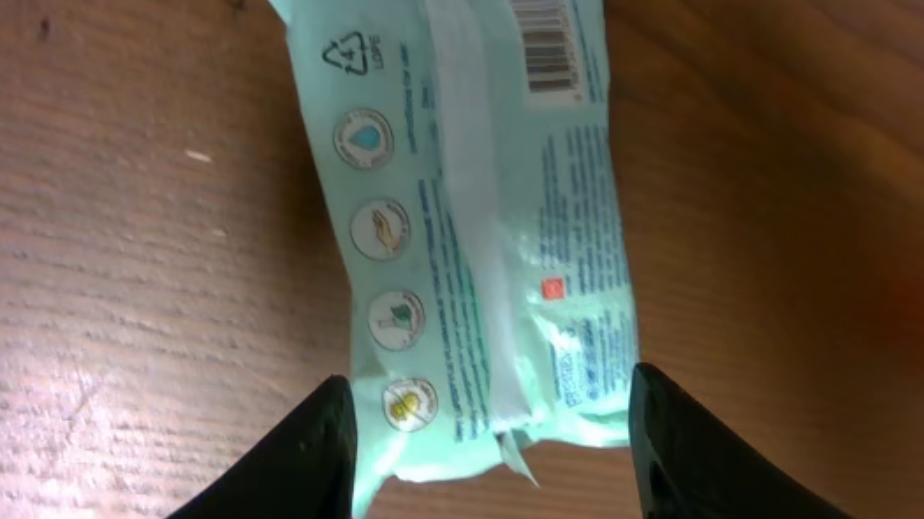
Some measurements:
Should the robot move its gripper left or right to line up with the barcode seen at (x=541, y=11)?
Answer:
right
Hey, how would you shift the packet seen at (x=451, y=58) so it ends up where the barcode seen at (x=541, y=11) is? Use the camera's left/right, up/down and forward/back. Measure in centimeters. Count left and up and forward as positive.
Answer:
-2.0, 1.3, 0.8
